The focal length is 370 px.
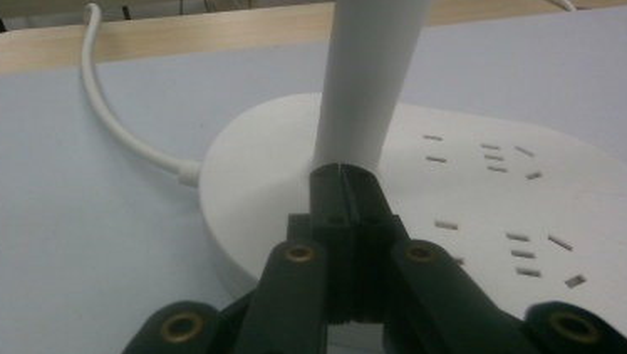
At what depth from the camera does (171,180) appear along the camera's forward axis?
163mm

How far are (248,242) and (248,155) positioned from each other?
0.038 metres

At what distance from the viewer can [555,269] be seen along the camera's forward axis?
0.116 metres

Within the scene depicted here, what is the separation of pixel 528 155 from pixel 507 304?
8.1 centimetres

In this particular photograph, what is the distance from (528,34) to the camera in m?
0.293

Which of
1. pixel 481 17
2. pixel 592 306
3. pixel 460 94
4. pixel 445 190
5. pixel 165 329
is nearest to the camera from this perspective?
pixel 165 329

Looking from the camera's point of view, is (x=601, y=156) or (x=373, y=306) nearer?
(x=373, y=306)

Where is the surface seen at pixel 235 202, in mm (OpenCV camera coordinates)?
(-26, 8, 121)

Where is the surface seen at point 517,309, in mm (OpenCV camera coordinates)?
(50, 32, 90)

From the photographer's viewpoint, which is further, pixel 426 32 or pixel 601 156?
pixel 426 32

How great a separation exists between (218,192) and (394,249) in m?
0.071

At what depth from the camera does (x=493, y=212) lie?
0.129 metres

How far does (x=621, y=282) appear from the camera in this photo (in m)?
0.116

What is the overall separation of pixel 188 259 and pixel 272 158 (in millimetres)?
51

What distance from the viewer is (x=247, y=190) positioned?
125 mm

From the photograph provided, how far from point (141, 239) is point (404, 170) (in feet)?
0.350

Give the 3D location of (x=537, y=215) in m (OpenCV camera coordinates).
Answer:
(0.079, 0.014, 0.130)

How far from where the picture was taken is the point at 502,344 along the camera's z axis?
0.166ft

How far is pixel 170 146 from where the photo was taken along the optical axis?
0.580 feet

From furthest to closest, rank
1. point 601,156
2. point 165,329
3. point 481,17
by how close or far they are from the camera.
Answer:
point 481,17 → point 601,156 → point 165,329

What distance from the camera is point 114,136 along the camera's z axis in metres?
0.163

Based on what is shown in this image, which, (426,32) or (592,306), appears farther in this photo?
(426,32)
